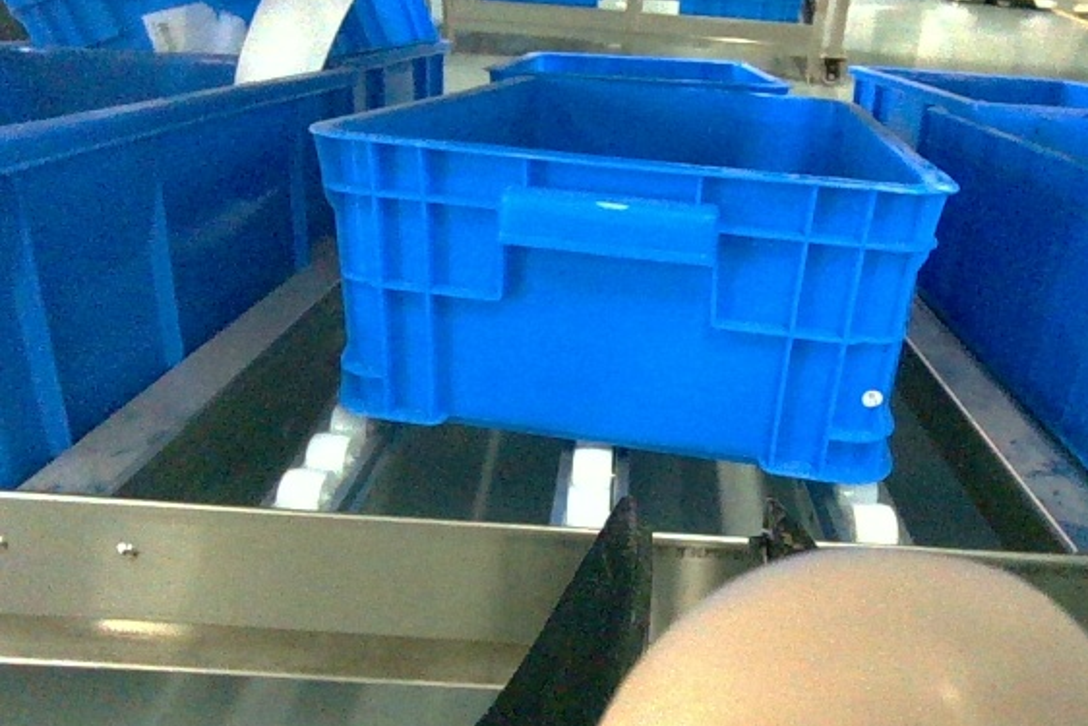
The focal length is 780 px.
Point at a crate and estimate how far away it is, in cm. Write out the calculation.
Location: (678, 281)
Edges: (338, 222), (908, 302)
Size in the image = √((908 − 338)² + (302 − 222)²) = 576 px
Physical size ≈ 28.9 cm
Distance from the camera = focal length × physical size ÷ size in the image = 780 × 28.9 ÷ 576 = 39.1 cm
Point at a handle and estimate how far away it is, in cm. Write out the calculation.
Location: (552, 219)
Edges: (499, 214), (717, 237)
Size in the image = √((717 − 499)² + (237 − 214)²) = 219 px
Physical size ≈ 10.2 cm
Distance from the camera = focal length × physical size ÷ size in the image = 780 × 10.2 ÷ 219 = 36.3 cm
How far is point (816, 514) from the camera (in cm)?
42.9
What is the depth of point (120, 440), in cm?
38.4
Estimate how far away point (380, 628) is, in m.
0.359
